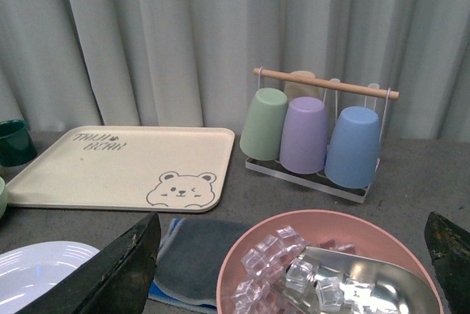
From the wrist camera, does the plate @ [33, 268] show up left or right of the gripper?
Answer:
Pretty sure it's left.
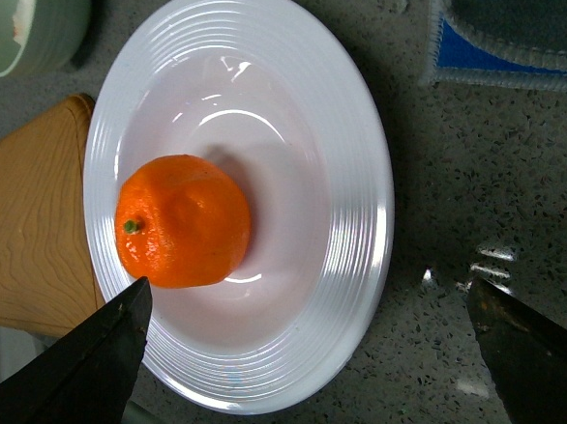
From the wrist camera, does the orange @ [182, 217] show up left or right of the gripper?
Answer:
Pretty sure it's left.
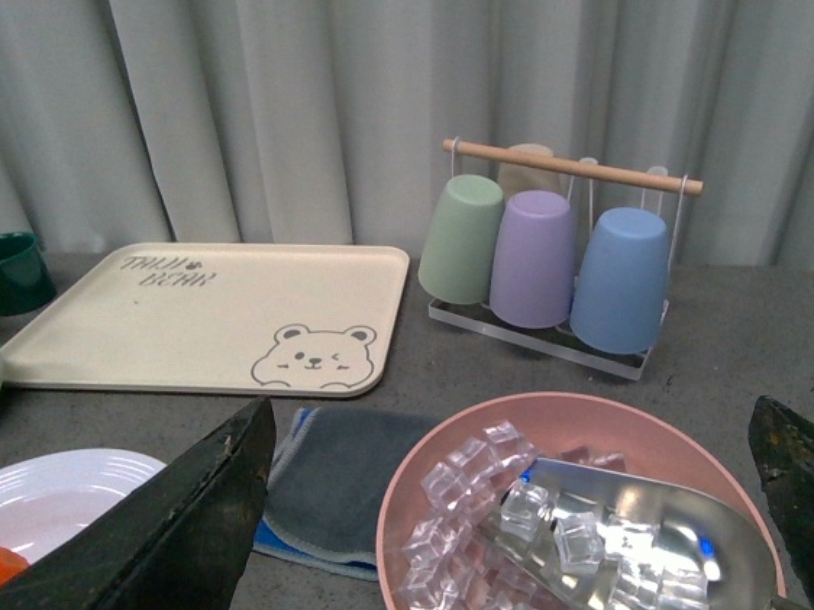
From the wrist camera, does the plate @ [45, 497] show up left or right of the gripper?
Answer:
Pretty sure it's left.
